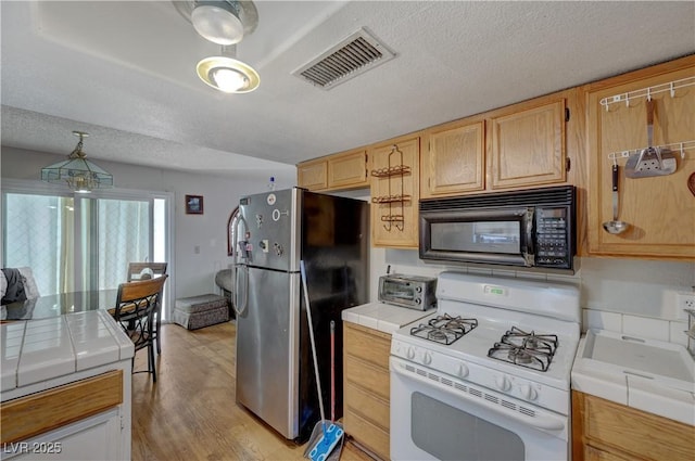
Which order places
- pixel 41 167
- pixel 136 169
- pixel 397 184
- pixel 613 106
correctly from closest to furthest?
pixel 613 106
pixel 397 184
pixel 41 167
pixel 136 169

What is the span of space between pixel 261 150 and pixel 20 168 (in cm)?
332

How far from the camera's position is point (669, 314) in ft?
4.68

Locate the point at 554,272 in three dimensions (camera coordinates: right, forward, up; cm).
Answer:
(119, 170, -24)

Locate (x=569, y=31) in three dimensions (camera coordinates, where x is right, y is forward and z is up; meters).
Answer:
(0.80, 1.06, 0.71)

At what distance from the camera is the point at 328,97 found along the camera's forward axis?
1557 millimetres

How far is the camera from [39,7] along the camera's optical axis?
3.33 feet

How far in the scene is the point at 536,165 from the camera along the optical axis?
154cm

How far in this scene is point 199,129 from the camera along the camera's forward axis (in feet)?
6.76

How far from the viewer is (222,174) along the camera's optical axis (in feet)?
16.5

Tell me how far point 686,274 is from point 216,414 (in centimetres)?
308

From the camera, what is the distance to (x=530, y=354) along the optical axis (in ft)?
4.44

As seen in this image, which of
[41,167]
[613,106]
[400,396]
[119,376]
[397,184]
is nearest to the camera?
[119,376]

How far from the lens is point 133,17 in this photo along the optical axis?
115cm

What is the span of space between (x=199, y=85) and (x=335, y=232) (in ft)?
4.24

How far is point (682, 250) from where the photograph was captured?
1196mm

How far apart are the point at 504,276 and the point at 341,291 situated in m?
1.17

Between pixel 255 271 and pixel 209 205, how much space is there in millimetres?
3494

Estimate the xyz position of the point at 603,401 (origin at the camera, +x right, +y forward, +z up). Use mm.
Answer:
(979, 1130, -657)

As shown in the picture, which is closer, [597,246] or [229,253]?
[597,246]

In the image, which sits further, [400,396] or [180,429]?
[180,429]

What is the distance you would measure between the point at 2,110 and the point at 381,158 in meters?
3.05
